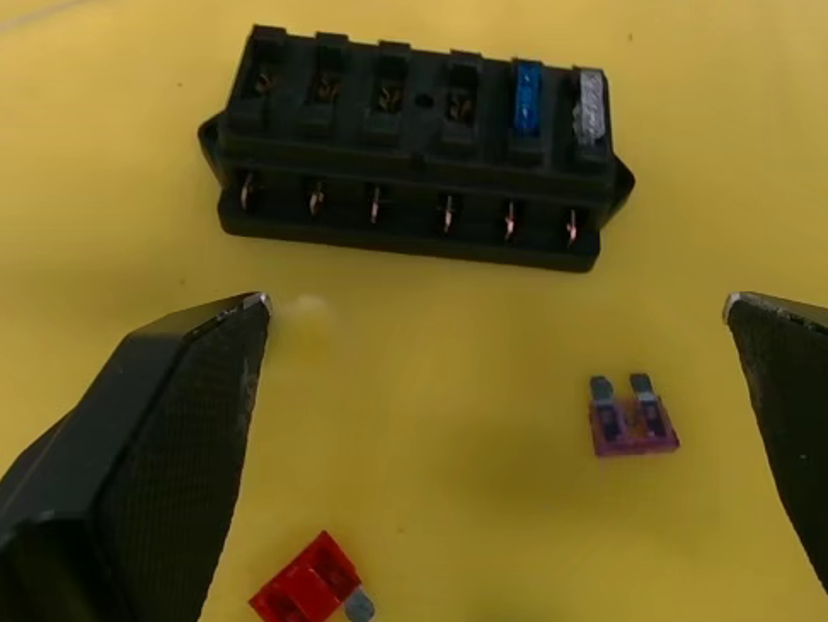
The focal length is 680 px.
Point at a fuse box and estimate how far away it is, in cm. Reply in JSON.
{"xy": [389, 145], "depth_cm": 14.5}
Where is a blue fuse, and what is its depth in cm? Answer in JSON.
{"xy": [529, 72], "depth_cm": 15.4}
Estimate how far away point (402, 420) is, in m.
0.144
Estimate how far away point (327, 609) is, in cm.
12.3
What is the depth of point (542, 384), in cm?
15.0
